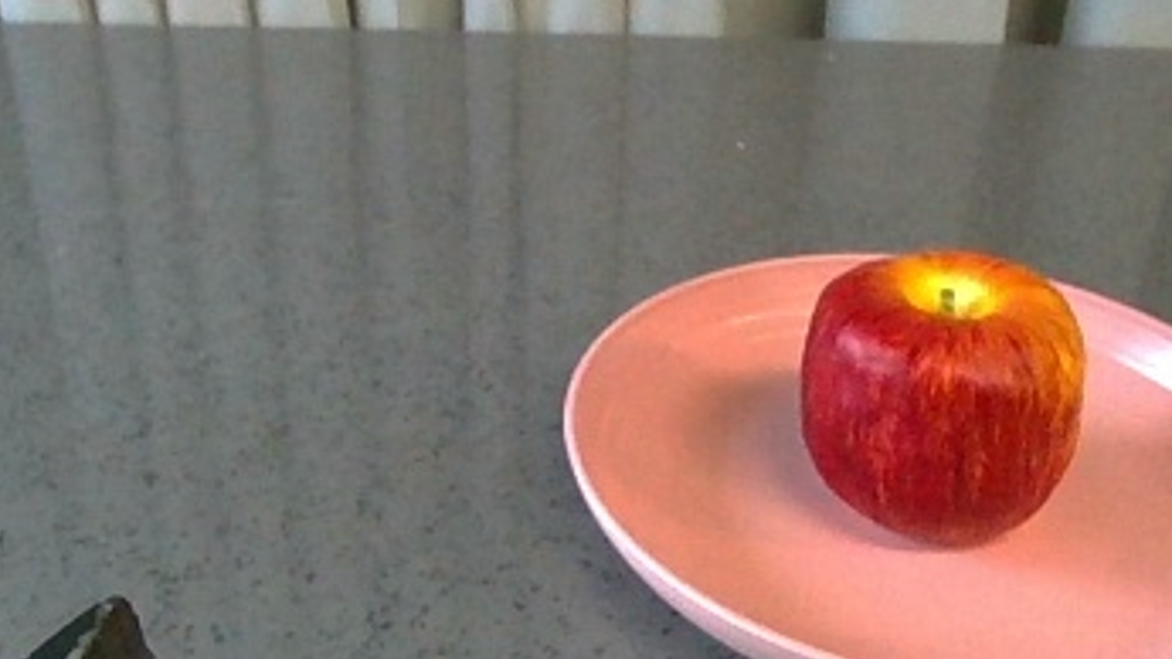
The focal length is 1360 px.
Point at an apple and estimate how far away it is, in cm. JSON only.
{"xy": [949, 354], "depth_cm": 31.2}
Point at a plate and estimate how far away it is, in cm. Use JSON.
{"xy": [1153, 585], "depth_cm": 33.4}
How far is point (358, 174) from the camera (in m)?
0.567
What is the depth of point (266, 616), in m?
0.329
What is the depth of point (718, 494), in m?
0.364
